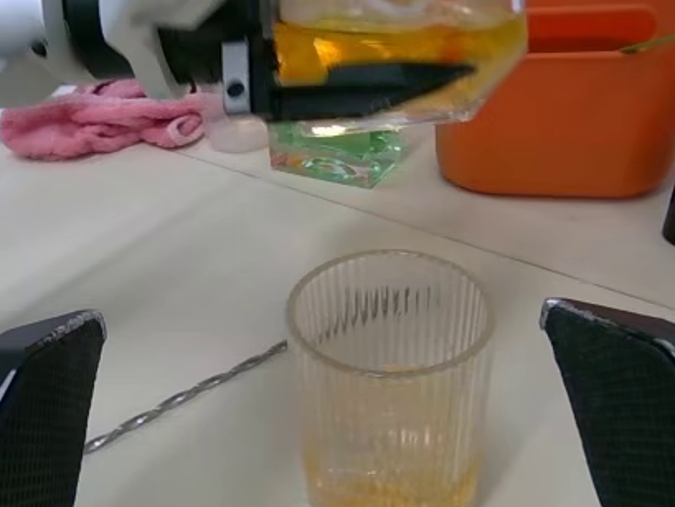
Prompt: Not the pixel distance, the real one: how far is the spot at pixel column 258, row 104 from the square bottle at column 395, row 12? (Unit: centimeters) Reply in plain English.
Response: Measured in 3D, the distance from the spot at pixel column 258, row 104 to the square bottle at column 395, row 12 is 5.0 centimeters.

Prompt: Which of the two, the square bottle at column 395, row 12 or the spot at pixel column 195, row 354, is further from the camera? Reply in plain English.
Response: Between the square bottle at column 395, row 12 and the spot at pixel column 195, row 354, the object deeper in the scene is the spot at pixel column 195, row 354.

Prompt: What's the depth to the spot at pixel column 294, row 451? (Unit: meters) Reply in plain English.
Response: The spot at pixel column 294, row 451 is at a depth of 0.274 meters.

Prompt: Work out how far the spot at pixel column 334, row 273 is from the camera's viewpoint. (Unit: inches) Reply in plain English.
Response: The z-distance from the camera to the spot at pixel column 334, row 273 is 9.0 inches.

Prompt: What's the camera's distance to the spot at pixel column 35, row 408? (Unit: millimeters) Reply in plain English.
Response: From the viewpoint of this photo, the spot at pixel column 35, row 408 is 70 millimeters away.

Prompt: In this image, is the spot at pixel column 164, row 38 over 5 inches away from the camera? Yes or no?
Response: Yes.

